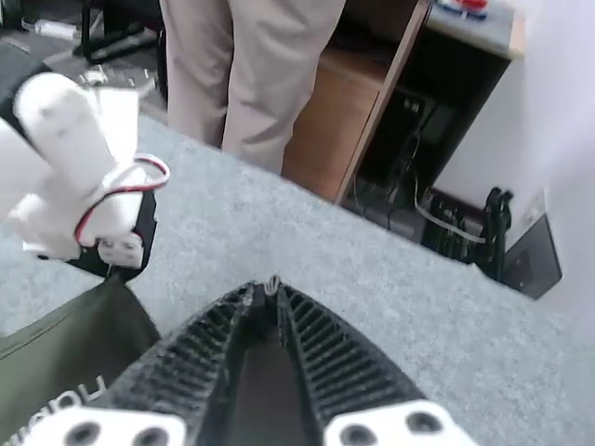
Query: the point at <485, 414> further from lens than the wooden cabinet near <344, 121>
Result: no
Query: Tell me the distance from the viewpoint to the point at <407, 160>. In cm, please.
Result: It's about 143.0 cm away.
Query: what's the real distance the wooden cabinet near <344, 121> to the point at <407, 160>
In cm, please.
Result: It's about 43.7 cm.
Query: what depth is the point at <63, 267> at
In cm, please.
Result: About 36.2 cm.
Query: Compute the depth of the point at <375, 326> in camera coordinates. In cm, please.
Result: I'd estimate 37.4 cm.
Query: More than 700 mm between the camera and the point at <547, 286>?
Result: yes
